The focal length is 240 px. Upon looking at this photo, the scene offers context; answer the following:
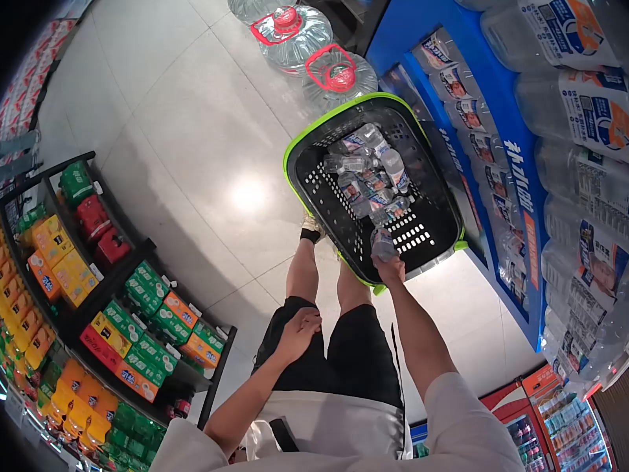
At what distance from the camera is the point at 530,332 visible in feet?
1.228

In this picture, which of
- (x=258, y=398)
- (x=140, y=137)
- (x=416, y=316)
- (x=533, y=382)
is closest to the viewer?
(x=258, y=398)

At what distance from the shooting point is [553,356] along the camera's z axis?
0.279 m

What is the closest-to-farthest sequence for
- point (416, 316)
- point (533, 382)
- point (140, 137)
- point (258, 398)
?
1. point (258, 398)
2. point (416, 316)
3. point (140, 137)
4. point (533, 382)

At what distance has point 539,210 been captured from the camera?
0.740 ft

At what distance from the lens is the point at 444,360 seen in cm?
33.3

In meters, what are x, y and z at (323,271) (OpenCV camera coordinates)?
(0.042, 0.160, 1.088)

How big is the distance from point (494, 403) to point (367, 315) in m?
2.468

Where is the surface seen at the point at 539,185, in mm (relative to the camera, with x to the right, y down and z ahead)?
(282, -73, 206)

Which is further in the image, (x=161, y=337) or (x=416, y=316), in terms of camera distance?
(x=161, y=337)

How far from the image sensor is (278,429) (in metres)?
0.331

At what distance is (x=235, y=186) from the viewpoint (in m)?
1.060

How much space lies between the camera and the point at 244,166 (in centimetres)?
101.5

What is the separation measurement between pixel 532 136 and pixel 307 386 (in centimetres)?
56.6

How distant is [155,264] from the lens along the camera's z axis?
1.246 metres

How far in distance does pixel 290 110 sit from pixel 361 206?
1.604 feet

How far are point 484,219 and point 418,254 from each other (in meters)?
0.274

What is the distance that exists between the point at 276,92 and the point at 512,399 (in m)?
3.105

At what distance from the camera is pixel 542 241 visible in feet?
0.791

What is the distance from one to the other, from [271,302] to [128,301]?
866mm

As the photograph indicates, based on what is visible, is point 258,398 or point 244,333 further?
point 244,333

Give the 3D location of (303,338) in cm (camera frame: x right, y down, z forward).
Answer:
(-2.4, 19.3, 43.4)
